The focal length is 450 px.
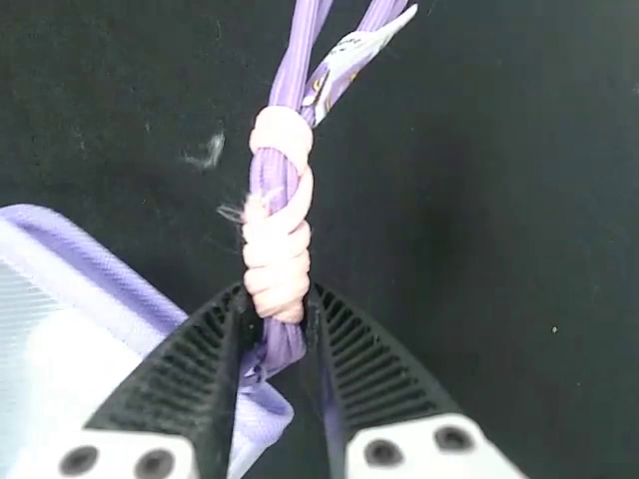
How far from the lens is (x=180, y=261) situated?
0.648 feet

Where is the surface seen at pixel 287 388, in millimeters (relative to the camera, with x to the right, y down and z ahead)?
(-12, 68, 198)

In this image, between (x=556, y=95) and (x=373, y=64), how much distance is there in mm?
103

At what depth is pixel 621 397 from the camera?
22.7 cm

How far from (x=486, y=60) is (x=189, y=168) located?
16.4cm

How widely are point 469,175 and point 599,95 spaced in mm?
95

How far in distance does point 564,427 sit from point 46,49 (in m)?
0.30

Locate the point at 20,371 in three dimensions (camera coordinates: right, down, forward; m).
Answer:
(-0.116, 0.055, 0.180)

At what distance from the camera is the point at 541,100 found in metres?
0.24

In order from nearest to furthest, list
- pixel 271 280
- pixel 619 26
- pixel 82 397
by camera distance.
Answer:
pixel 271 280 → pixel 82 397 → pixel 619 26

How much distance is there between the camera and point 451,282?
21.9cm

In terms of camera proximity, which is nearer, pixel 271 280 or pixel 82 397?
pixel 271 280

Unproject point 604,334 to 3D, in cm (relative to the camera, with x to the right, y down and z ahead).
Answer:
(14.7, 5.2, 23.0)

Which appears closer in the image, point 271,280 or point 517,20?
point 271,280

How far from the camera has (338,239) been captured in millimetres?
212

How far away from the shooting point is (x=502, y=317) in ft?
0.73

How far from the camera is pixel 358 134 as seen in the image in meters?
0.22

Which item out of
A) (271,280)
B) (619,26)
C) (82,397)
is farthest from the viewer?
(619,26)

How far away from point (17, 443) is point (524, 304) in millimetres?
230

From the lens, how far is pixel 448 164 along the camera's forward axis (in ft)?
0.75

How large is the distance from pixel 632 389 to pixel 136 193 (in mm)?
259

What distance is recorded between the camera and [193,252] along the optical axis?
0.653 feet

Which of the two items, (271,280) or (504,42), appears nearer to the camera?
(271,280)
